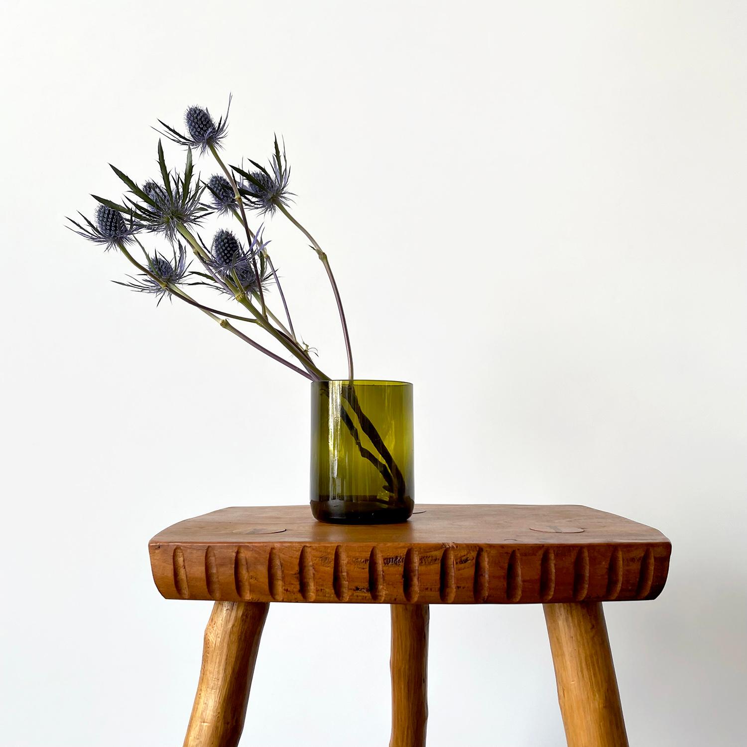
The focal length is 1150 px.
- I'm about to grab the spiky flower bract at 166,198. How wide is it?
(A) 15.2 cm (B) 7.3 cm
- (B)
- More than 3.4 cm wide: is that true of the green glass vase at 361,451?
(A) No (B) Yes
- (B)
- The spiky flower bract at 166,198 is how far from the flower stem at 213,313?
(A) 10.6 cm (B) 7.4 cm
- (A)
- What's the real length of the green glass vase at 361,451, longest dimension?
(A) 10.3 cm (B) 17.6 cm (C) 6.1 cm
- (A)
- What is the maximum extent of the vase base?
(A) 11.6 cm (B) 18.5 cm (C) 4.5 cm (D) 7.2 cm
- (D)
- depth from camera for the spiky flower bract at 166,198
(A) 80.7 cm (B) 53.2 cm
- (A)
